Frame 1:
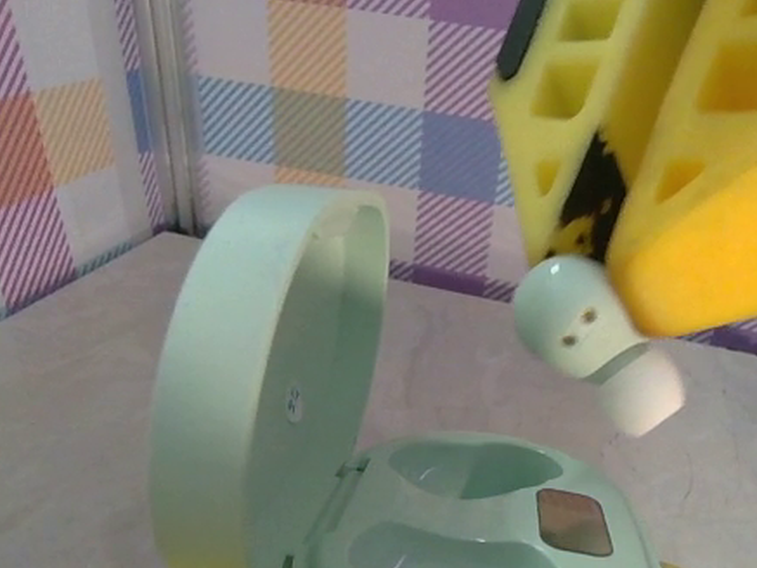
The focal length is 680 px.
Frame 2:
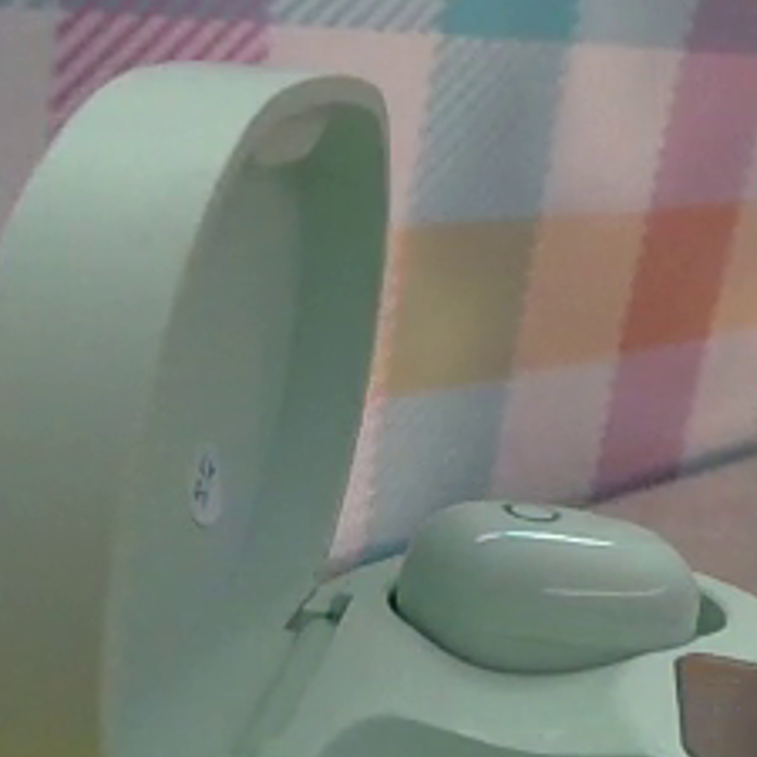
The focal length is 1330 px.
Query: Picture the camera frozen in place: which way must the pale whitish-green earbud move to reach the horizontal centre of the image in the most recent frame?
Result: Left.
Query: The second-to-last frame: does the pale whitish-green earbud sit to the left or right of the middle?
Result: Right.
